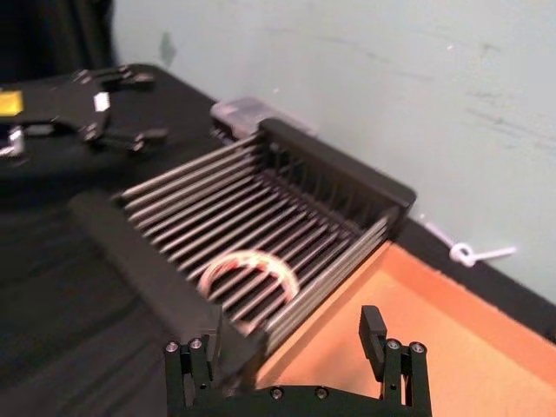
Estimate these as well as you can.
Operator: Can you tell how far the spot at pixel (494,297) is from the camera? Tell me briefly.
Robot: 370 mm from the camera.
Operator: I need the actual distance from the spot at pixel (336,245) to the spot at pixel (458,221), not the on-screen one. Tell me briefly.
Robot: Best guess: 155 mm.
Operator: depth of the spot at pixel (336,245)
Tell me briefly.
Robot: Approximately 401 mm.
